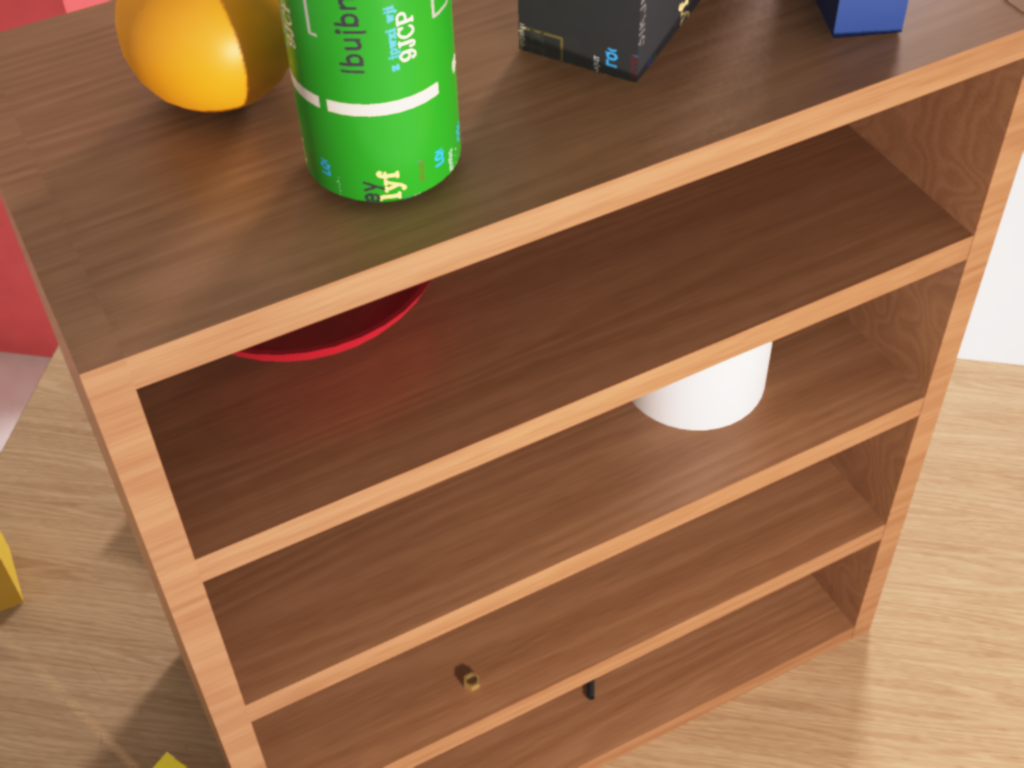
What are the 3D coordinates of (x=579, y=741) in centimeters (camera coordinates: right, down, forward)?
(4.9, 25.8, 98.6)

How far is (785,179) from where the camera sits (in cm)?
78.0

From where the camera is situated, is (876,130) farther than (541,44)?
Yes

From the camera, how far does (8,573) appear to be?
1.064 meters

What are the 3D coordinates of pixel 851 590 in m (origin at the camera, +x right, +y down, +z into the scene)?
(0.255, 0.155, 1.026)

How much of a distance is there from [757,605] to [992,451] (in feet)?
0.909

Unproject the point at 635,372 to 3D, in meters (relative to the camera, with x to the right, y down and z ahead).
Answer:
(0.062, -0.006, 0.684)

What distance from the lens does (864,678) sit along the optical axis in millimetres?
1034

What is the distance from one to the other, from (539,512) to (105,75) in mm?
338

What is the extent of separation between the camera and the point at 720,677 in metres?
1.018

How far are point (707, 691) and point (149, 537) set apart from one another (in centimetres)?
54.2

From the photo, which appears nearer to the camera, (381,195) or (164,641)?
(381,195)

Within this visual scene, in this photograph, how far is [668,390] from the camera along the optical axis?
811 mm

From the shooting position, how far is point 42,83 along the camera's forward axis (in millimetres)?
633

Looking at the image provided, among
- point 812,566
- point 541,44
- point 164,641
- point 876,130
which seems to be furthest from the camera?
point 164,641

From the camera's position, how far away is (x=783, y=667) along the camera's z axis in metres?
1.030

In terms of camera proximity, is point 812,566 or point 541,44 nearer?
point 541,44

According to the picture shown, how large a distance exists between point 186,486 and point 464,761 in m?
0.419

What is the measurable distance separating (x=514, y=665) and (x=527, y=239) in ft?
1.266

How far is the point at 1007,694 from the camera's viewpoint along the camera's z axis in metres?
1.022

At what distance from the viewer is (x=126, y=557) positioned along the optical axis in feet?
3.689

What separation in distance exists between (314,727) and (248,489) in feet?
0.878

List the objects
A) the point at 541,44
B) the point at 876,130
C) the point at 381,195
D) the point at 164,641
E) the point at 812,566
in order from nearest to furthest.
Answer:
the point at 381,195, the point at 541,44, the point at 876,130, the point at 812,566, the point at 164,641
